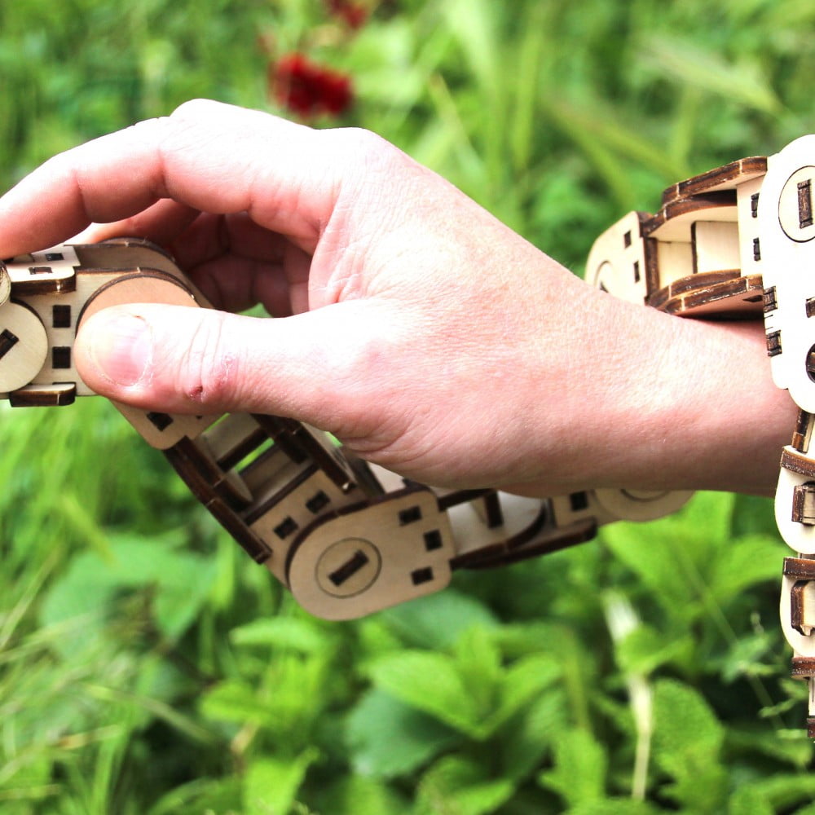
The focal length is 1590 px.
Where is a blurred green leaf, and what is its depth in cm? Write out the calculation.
Position in the image: (688, 745)
Edges: (668, 680), (707, 810)
Size in pixels = √((707 - 668)² + (810 - 680)²) = 136 px
Actual size ≈ 3.8 cm
Distance from the camera = focal length × actual size / size in pixels = 1590 × 3.8 / 136 = 44.4 cm
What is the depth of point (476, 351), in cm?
35.8
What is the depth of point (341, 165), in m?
0.363
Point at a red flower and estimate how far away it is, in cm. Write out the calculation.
Position in the image: (310, 86)
Edges: (270, 72), (350, 102)
Size in pixels = √((350 - 270)² + (102 - 72)²) = 85 px
Actual size ≈ 3.8 cm
Distance from the camera = focal length × actual size / size in pixels = 1590 × 3.8 / 85 = 71.1 cm
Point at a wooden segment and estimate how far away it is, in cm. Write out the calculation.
Position in the image: (371, 556)
Edges: (289, 585), (449, 528)
Size in pixels = √((449 - 289)² + (585 - 528)²) = 170 px
Actual size ≈ 4.2 cm
Distance from the camera = focal length × actual size / size in pixels = 1590 × 4.2 / 170 = 39.3 cm
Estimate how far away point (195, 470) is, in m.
0.373
